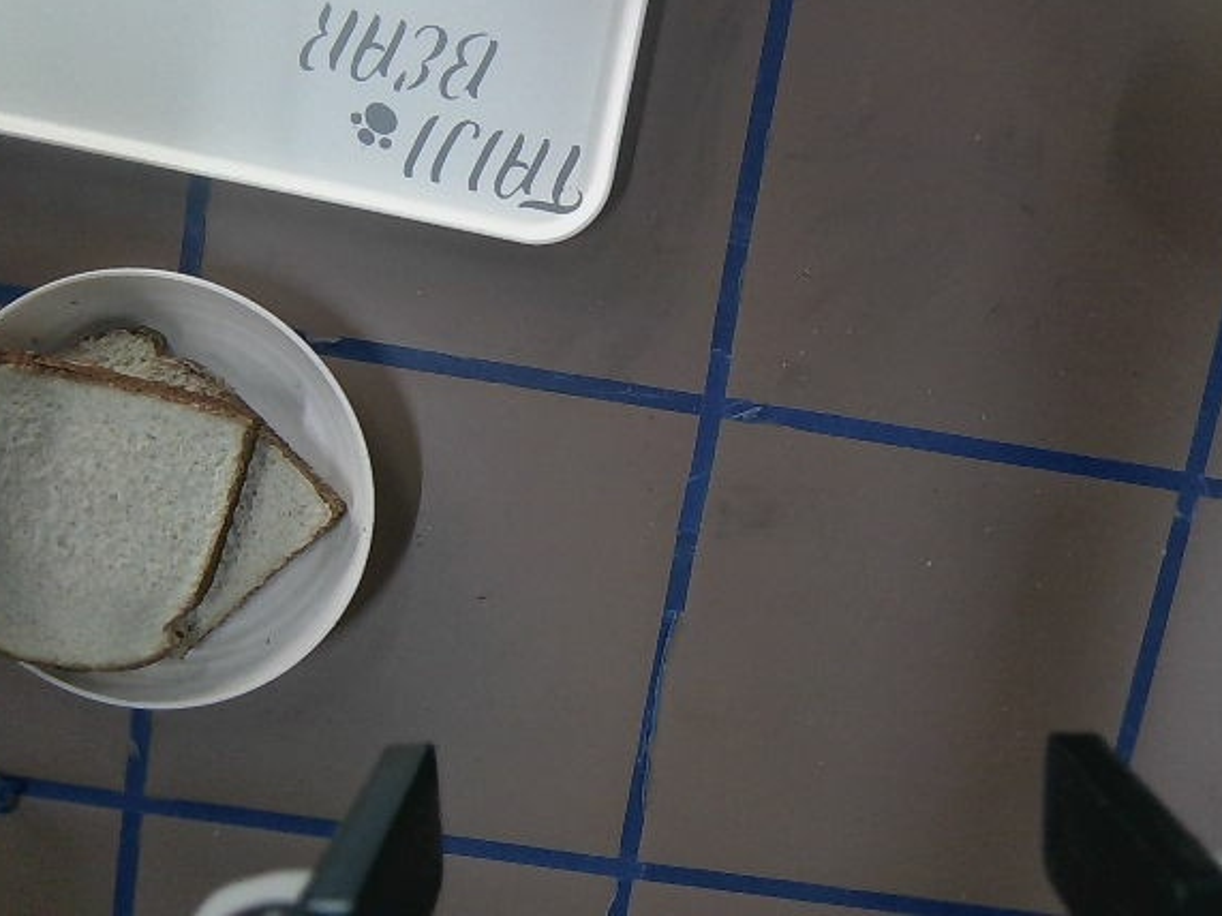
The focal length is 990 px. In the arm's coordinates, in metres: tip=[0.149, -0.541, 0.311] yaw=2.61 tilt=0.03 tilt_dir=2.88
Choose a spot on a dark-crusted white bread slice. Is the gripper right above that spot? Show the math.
Dark-crusted white bread slice: at (108, 476)
Going straight down, the gripper lands at: (668, 469)
Gap right in the picture ≈ -0.247 m
Gap up in the picture ≈ 0.006 m
Picture right, in the arm's axes = (cos(yaw), sin(yaw)) = (cos(2.61), sin(2.61)) = (-0.862, 0.507)
Picture up, in the arm's axes = (-sin(yaw), cos(yaw)) = (-0.507, -0.862)
Move = gap right * picture right + gap up * picture up = -0.247 * (-0.862, 0.507) + 0.006 * (-0.507, -0.862) = (0.210, -0.130) m
Target = tip + move = (0.149, -0.541) + (0.210, -0.130) = (0.359, -0.671) m
Length of the move = sqrt(0.210^2 + (-0.130)^2) = 0.247 m
Lined up (within 0.02 m)? 0.247 >= 0.02, so no
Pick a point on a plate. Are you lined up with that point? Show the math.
Plate: at (212, 326)
Going straight down, the gripper lands at: (668, 469)
Gap right in the picture ≈ -0.204 m
Gap up in the picture ≈ 0.071 m
Picture right, in the arm's axes = (cos(yaw), sin(yaw)) = (cos(2.61), sin(2.61)) = (-0.862, 0.507)
Picture up, in the arm's axes = (-sin(yaw), cos(yaw)) = (-0.507, -0.862)
Move = gap right * picture right + gap up * picture up = -0.204 * (-0.862, 0.507) + 0.071 * (-0.507, -0.862) = (0.140, -0.165) m
Target = tip + move = (0.149, -0.541) + (0.140, -0.165) = (0.289, -0.706) m
Length of the move = sqrt(0.140^2 + (-0.165)^2) = 0.216 m
Lined up (within 0.02 m)? 0.216 >= 0.02, so no
